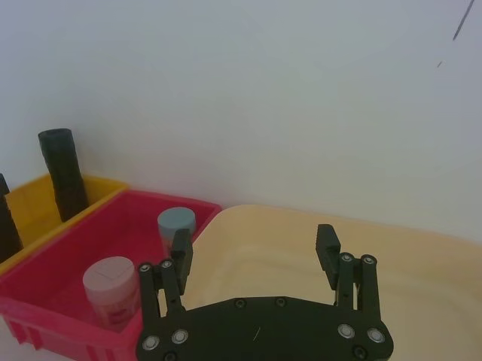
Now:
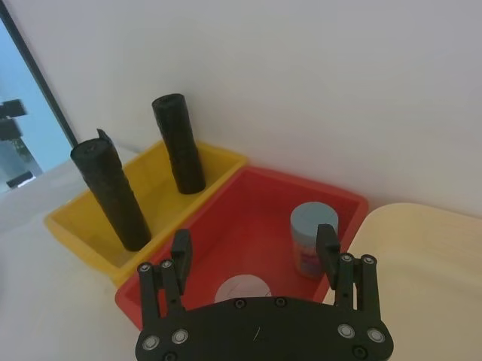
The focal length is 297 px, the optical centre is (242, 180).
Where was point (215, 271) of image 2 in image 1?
hidden
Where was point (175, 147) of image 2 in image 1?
[60, 174]
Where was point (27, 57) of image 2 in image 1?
out of view
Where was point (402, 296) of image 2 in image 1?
[246, 275]
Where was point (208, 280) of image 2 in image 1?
hidden
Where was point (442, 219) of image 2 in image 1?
[268, 214]
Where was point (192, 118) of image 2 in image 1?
[78, 152]
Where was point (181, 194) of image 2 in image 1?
[64, 222]
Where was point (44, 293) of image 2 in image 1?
out of view
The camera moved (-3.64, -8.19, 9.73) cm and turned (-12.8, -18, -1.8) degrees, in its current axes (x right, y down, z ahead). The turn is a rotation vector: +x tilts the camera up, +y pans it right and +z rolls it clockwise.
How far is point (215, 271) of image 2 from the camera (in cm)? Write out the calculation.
Match in image 1: hidden, so can't triangulate
Depth ≈ 36.9 cm
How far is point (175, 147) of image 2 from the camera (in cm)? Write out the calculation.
Match in image 1: (60, 174)
Lens distortion: small
Corrected for the turn = (60, 174) rotated by (12.8, 18, 1.8) degrees = (169, 107)
Parallax in y = 107 − 147 = -40 px
Pixels from centre = 107 − 180 = -73 px
Depth = (focal length × move down − pixels from centre × move ahead) / parallax = (297 × (-8.19) − (-73) × 9.73) / (-40) = (-2432.43 − (-710.29)) / (-40) = -1722.14 / (-40) = 43.1 cm
